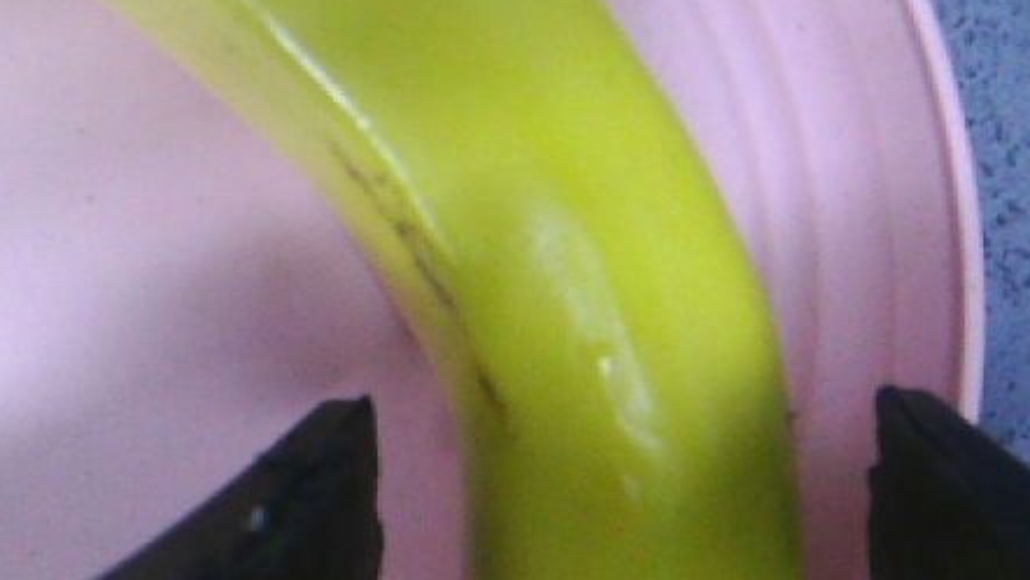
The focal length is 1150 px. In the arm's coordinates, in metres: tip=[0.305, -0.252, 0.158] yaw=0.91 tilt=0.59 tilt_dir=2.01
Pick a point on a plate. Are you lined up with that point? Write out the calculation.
Plate: at (120, 296)
Spot straight below the gripper: (622, 531)
Gap right in the image ≈ -0.052 m
Gap up in the image ≈ 0.023 m
Image right, in the arm's axes = (cos(yaw), sin(yaw)) = (cos(0.91), sin(0.91)) = (0.614, 0.790)
Image up, in the arm's axes = (-sin(yaw), cos(yaw)) = (-0.790, 0.614)
Move = gap right * image right + gap up * image up = -0.052 * (0.614, 0.790) + 0.023 * (-0.790, 0.614) = (-0.050, -0.027) m
Target = tip + move = (0.305, -0.252) + (-0.050, -0.027) = (0.255, -0.279) m
Distance to move = sqrt((-0.050)^2 + (-0.027)^2) = 0.057 m
Lined up (within 0.02 m)? 0.057 >= 0.02, so no
